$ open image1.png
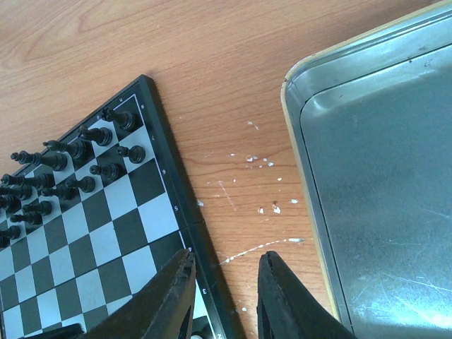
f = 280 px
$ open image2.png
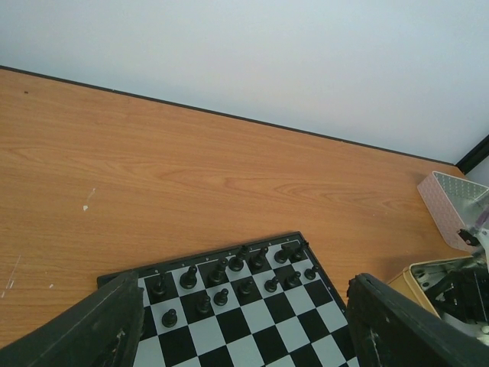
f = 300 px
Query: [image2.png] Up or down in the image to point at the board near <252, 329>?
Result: down
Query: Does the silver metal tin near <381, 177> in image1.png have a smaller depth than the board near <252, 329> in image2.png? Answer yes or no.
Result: yes
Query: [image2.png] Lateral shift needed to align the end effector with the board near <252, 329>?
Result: right: 0.3in
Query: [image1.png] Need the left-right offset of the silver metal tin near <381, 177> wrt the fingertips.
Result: right: 3.7in
